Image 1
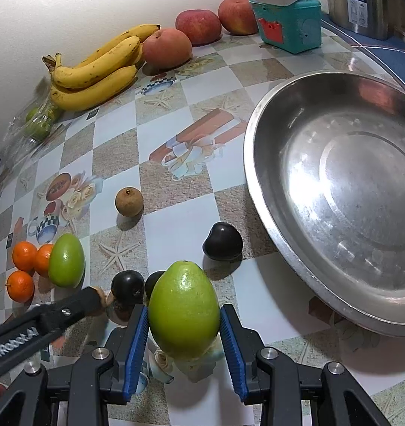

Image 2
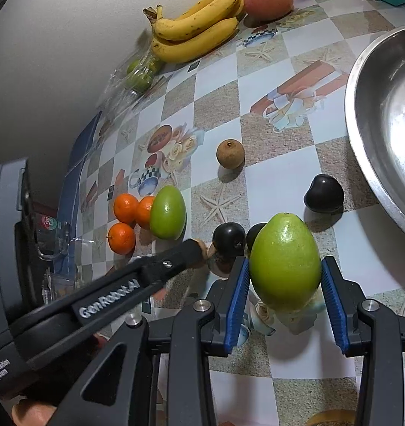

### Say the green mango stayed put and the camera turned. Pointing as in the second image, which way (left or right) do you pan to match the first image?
Right

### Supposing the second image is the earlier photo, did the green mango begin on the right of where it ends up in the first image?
Yes

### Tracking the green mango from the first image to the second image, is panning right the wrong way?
No

